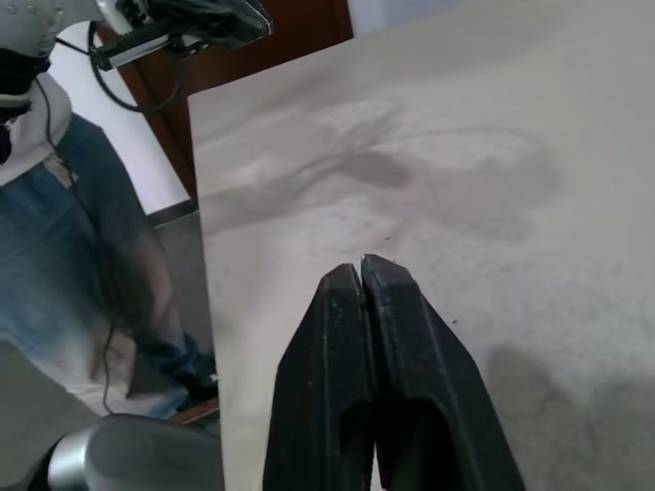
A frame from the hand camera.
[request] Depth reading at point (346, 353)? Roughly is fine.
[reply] 7 cm.
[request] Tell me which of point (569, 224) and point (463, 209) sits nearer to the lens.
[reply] Point (569, 224).
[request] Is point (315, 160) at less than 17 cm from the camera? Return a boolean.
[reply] False
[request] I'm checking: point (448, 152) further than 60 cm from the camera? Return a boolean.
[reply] False
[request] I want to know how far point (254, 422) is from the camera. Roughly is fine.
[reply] 22 cm.
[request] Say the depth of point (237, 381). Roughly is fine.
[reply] 24 cm.
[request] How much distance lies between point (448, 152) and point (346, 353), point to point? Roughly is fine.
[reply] 32 cm.
